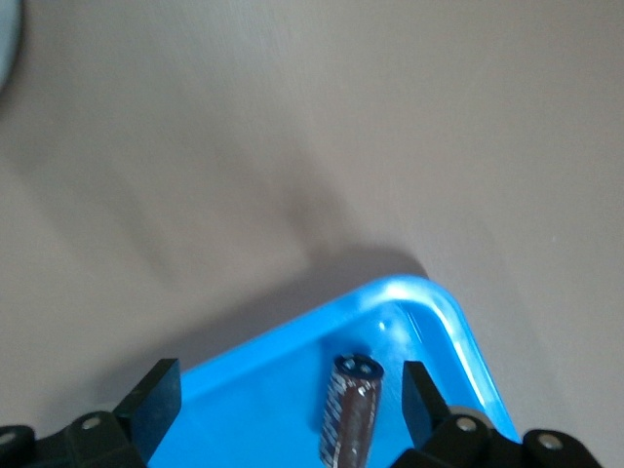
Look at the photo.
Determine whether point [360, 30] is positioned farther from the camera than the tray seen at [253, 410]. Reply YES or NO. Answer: NO
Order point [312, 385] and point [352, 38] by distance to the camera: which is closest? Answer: point [352, 38]
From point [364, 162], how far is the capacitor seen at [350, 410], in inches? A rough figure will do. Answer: ~5 inches
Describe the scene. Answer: A blue plastic container with a rounded corner rests on a plain greyish surface, casting a soft shadow. A dark cylinder with pale printing is inside it, and black gripper fingers reach in from the bottom edge. Part of a pale bluish-grey object shows at the top left.
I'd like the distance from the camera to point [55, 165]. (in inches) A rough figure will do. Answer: ~8 inches
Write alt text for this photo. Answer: A dark cylindrical component sits in a bright blue plastic tray between two black gripper fingers.
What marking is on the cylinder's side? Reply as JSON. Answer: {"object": "cylinder", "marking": "small pale printed characters"}
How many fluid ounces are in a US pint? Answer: There are 16 US fluid ounces in a US pint.
